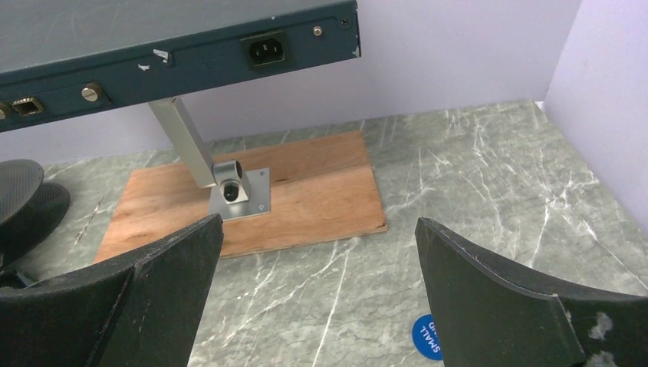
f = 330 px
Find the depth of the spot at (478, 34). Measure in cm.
54.4 cm
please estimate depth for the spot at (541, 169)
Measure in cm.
51.0 cm
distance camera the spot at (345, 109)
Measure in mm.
646 mm
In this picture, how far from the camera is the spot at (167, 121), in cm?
41.9 cm
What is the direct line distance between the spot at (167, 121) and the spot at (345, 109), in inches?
13.2 in
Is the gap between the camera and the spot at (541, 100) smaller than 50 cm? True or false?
false
